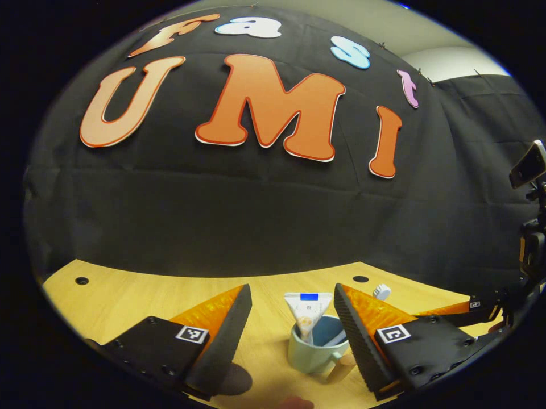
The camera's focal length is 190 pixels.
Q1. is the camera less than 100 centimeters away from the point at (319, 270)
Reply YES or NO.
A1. YES.

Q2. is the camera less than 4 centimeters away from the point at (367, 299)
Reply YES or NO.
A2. NO.

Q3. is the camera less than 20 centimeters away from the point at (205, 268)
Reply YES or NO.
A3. NO.

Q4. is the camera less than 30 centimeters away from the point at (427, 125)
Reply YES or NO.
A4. NO.

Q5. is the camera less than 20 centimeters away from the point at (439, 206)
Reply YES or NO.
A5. NO.

